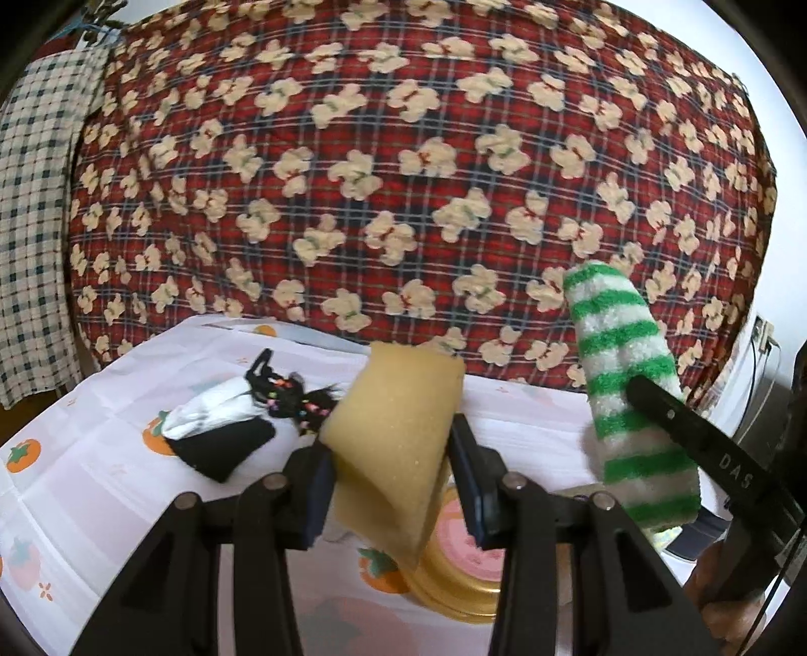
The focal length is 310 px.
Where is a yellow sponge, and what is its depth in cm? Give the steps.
Location: (385, 433)
Opposite edges: (323, 442), (447, 464)
Apparent size = sqrt((447 - 323)^2 + (464 - 442)^2) = 126 px
Physical size ≈ 4.4 cm
Distance from the camera = focal length * physical size / apparent size = 310 * 4.4 / 126 = 10.8 cm
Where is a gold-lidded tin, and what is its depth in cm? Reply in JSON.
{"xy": [455, 579], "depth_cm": 13.7}
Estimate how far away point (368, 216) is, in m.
0.40
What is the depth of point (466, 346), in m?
0.48
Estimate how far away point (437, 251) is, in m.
0.41
